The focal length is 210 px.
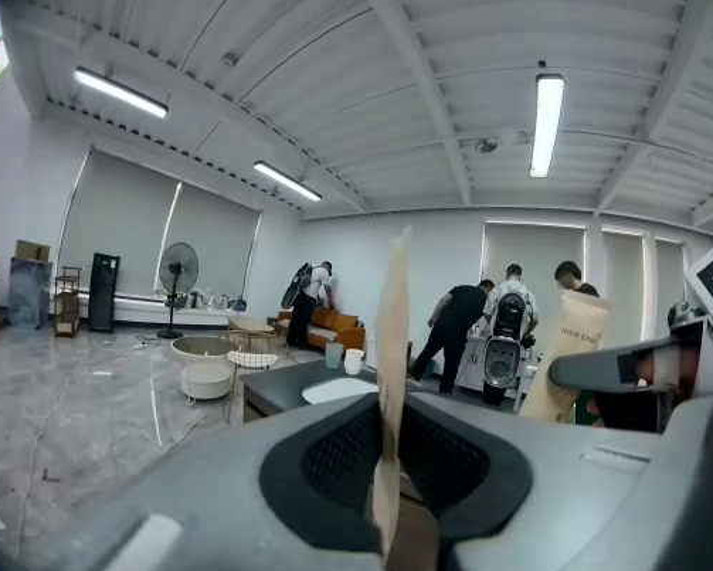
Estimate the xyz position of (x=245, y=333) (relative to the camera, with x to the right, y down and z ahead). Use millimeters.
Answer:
(-1460, 620, 2680)

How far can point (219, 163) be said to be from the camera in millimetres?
3309

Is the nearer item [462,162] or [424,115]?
[424,115]

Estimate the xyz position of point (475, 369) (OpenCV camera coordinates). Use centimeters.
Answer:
(146.5, 105.7, 230.9)

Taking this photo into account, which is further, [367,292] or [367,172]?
[367,292]

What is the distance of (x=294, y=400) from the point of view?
60.9 centimetres

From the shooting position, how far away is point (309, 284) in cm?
358.4

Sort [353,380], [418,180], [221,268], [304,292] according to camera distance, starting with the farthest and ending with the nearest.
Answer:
[221,268] > [304,292] > [418,180] > [353,380]

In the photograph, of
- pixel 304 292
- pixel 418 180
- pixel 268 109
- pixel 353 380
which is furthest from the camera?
pixel 304 292

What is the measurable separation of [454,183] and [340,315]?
2.97 meters

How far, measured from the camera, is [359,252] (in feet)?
13.94

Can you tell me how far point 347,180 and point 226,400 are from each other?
11.367 feet

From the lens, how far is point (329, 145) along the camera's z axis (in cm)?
255.4

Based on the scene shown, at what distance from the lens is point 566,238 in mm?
2267

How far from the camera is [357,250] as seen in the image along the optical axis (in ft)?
14.06

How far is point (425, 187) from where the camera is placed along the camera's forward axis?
3.15m

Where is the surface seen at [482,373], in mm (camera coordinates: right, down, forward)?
(1542, 1104, 2255)

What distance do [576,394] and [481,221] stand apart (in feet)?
11.77

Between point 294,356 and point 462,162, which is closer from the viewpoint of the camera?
point 462,162

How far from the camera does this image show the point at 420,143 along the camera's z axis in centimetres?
207.9

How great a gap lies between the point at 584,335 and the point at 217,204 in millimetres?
5076

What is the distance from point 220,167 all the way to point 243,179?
1.679ft

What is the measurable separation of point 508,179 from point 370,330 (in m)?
3.27
